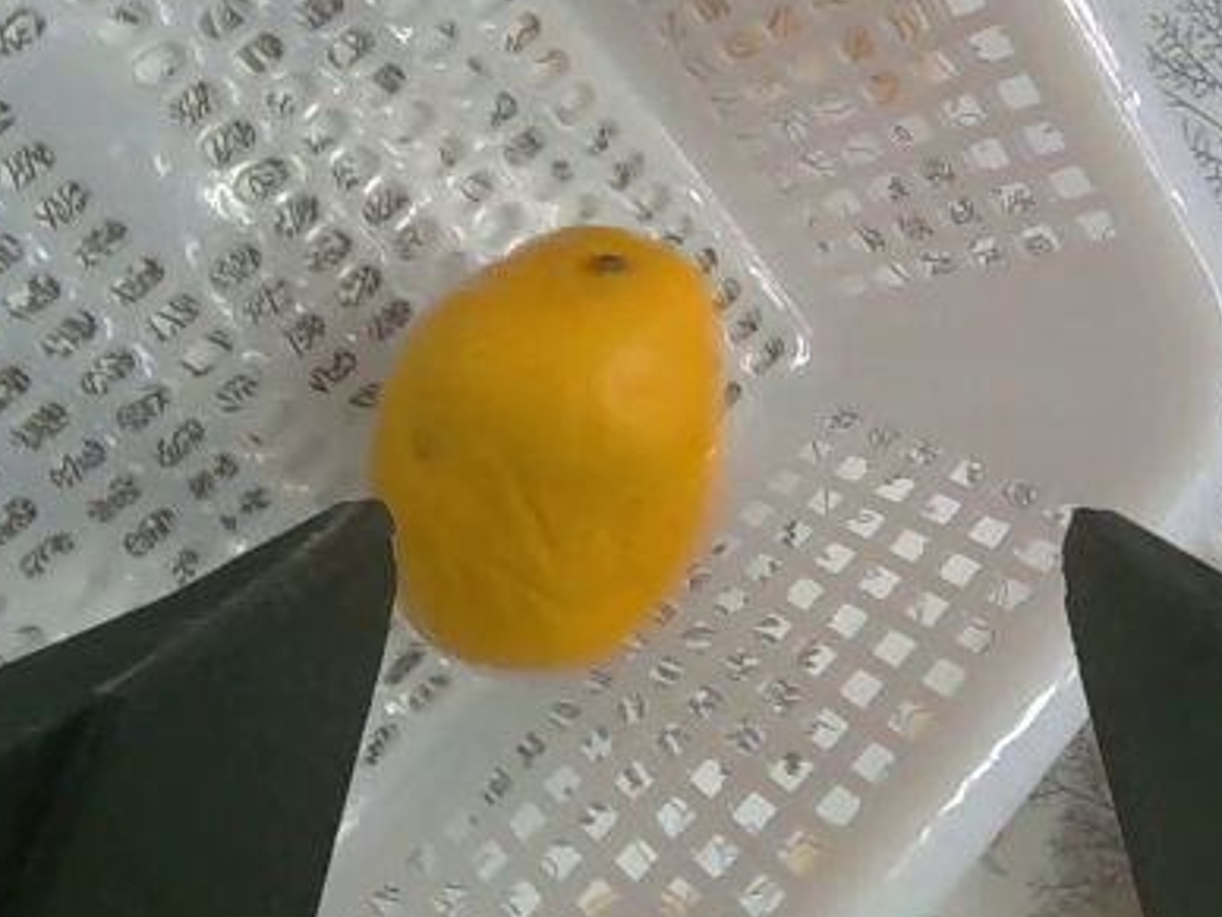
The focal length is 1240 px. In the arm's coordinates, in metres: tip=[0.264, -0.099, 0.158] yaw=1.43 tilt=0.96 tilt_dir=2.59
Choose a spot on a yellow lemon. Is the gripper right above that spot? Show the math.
Yellow lemon: at (549, 411)
Going straight down, the gripper lands at: (553, 490)
Gap right in the picture ≈ -0.001 m
Gap up in the picture ≈ 0.013 m
Picture right, in the arm's axes = (cos(yaw), sin(yaw)) = (cos(1.43), sin(1.43)) = (0.140, 0.990)
Picture up, in the arm's axes = (-sin(yaw), cos(yaw)) = (-0.990, 0.140)
Move = gap right · picture right + gap up · picture up = -0.001 · (0.140, 0.990) + 0.013 · (-0.990, 0.140) = (-0.013, 0.001) m
Target = tip + move = (0.264, -0.099) + (-0.013, 0.001) = (0.251, -0.098) m
Length of the move = √((-0.013)² + 0.001²) = 0.013 m
Lined up (within 0.02 m)? 0.013 < 0.02, so yes
